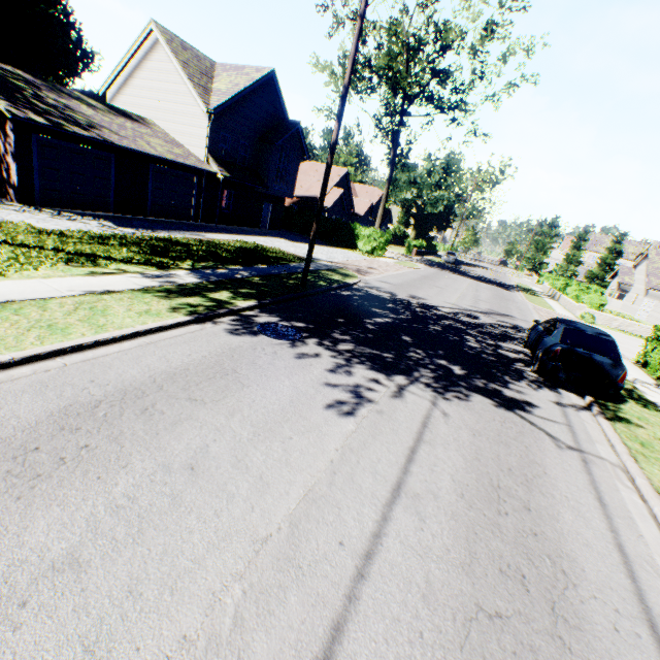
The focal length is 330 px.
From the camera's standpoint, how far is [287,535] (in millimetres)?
3252

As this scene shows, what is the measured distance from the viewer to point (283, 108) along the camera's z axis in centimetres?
2606

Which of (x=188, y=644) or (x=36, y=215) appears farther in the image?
(x=36, y=215)

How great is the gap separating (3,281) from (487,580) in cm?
970

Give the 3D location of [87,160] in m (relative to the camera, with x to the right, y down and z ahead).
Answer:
(-11.89, -8.31, 16.16)

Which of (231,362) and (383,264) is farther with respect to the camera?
(383,264)

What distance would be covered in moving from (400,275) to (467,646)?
2113 cm

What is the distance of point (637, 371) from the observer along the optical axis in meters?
12.8

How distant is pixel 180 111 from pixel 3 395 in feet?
79.4

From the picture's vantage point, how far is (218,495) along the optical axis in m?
3.48

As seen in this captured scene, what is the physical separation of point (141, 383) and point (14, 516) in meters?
2.27

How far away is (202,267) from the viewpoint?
38.2 feet

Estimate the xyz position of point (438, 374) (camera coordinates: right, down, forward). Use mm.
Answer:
(2631, 1085, 7980)

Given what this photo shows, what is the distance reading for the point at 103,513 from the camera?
3.03 meters

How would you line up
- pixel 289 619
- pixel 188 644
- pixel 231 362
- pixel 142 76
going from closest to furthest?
pixel 188 644 → pixel 289 619 → pixel 231 362 → pixel 142 76

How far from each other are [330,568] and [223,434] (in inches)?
81.9

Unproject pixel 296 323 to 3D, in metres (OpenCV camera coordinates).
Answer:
(-0.91, -0.18, 8.98)

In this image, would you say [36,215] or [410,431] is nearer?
[410,431]

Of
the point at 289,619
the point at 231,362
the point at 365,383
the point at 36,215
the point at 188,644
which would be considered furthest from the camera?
the point at 36,215

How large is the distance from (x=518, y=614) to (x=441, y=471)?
1740mm

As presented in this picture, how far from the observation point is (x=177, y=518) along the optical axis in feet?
10.3

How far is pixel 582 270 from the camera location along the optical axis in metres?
78.1

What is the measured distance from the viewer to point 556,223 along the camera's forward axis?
64000mm
